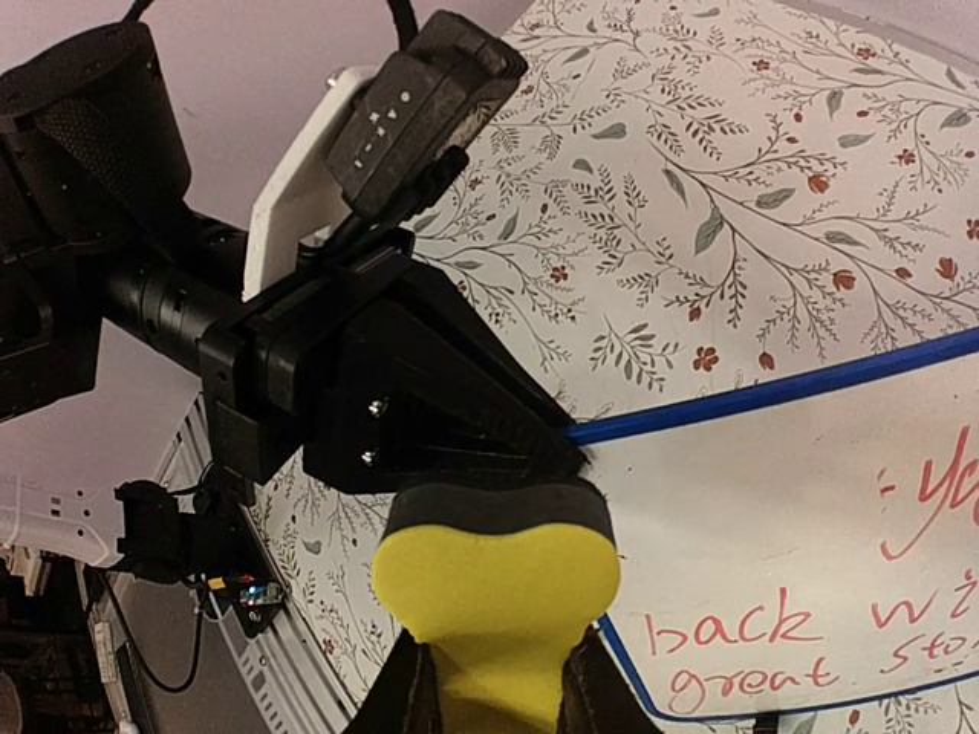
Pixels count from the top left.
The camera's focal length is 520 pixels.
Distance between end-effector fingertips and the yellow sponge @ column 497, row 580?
3 cm
